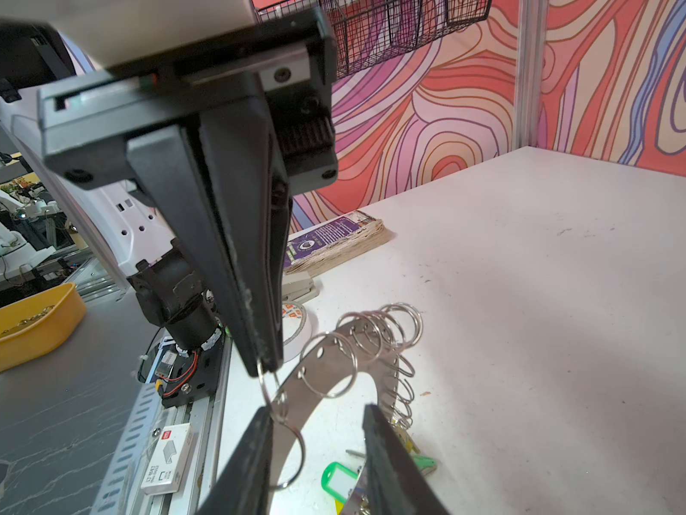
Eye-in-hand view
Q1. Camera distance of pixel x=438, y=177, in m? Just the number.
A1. 0.745

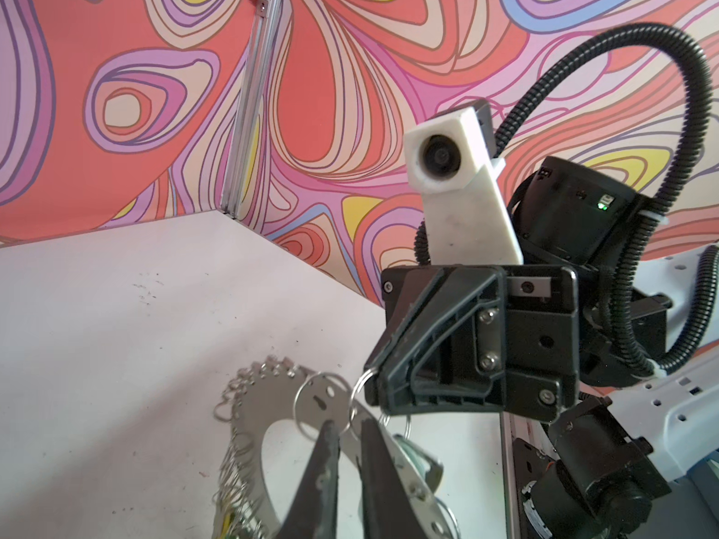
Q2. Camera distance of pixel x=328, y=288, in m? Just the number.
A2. 0.635

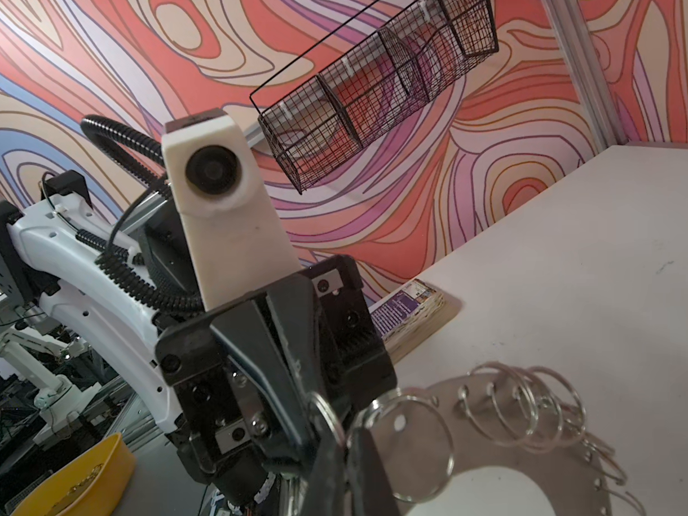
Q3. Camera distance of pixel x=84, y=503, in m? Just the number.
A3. 0.623

